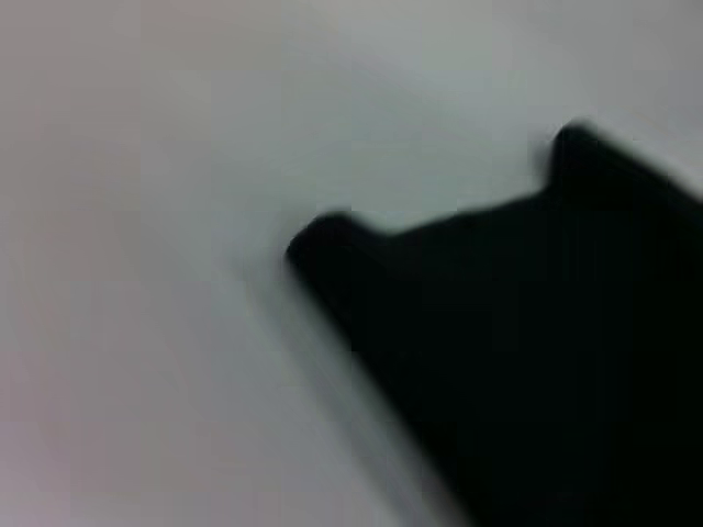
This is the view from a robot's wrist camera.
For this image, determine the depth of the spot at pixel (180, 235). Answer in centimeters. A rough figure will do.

26 cm

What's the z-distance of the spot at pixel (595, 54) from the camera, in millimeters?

511 mm

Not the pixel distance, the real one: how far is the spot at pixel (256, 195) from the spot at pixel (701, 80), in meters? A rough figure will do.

0.44 m

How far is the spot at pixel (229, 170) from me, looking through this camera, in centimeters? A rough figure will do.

29 cm

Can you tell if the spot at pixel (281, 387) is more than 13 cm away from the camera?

Yes

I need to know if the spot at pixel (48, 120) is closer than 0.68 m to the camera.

Yes

